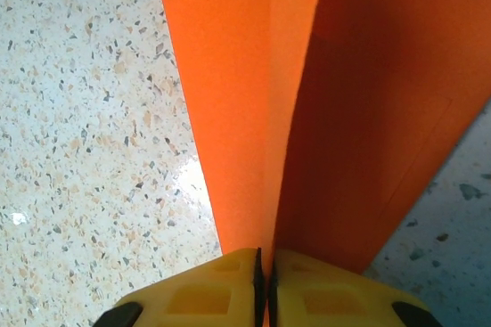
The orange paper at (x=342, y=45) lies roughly 6 centimetres from the fingertips.
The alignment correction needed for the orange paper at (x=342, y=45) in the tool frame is 2 centimetres to the right and 5 centimetres up.
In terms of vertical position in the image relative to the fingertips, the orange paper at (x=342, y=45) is further up.
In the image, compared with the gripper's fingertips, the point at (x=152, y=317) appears lower.
